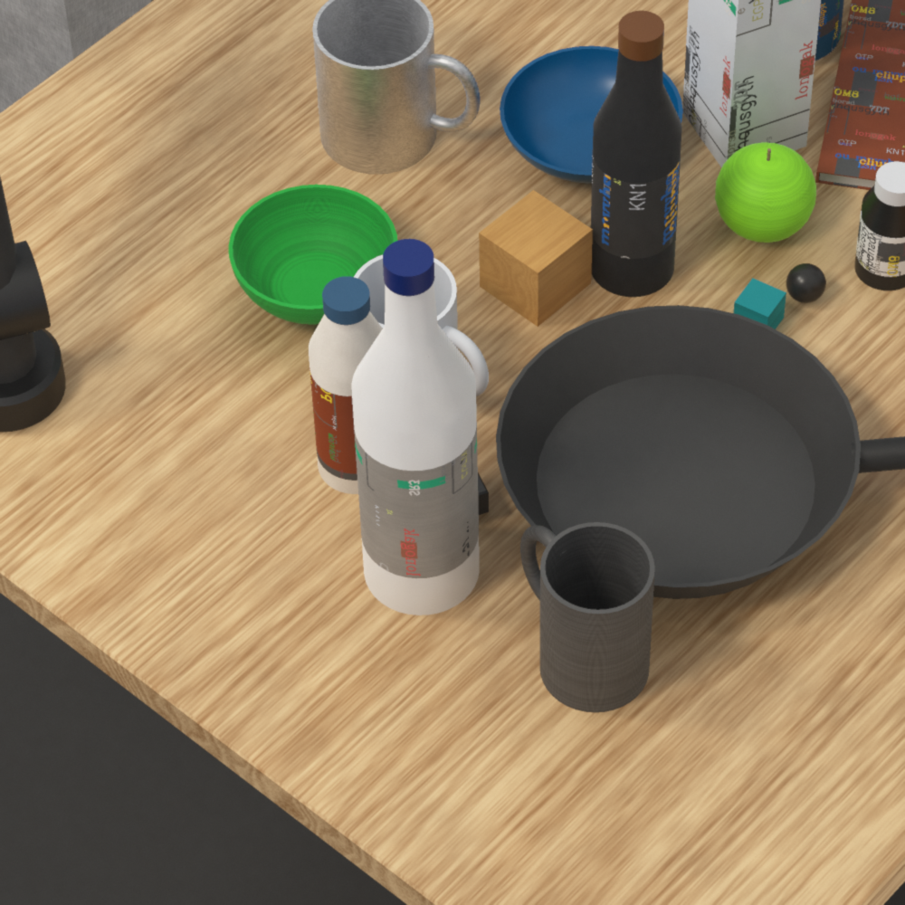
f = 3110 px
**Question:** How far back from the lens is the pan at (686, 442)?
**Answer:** From the lens, the pan at (686, 442) is about 2.10 meters away.

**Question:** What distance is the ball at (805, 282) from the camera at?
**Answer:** The distance between the lens and the ball at (805, 282) is 2.17 meters.

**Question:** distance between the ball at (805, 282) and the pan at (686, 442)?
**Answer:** distance from the ball at (805, 282) to the pan at (686, 442) is roughly 0.15 meters

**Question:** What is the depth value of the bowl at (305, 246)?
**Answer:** From the look of it, the bowl at (305, 246) is 2.22 meters from the camera.

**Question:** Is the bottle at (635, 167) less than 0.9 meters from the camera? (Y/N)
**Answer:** N.

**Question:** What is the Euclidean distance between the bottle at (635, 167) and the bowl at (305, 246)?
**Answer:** distance from the bottle at (635, 167) to the bowl at (305, 246) is roughly 0.26 meters

